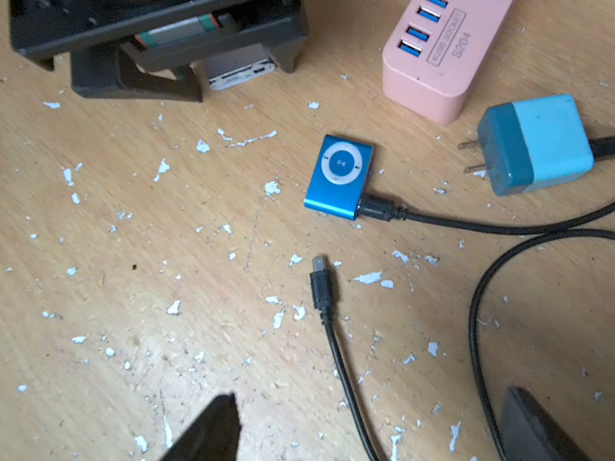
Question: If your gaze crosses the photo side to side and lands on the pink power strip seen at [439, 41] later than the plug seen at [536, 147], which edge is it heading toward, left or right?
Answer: left

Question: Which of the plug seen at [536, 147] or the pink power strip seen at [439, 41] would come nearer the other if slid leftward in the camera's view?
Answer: the plug

